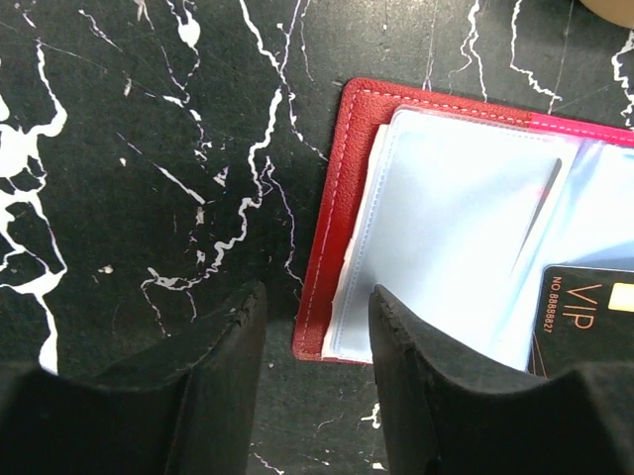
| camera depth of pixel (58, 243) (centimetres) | 14 |
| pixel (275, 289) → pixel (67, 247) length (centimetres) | 7 |
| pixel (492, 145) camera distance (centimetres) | 13 |
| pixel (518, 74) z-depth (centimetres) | 13 |
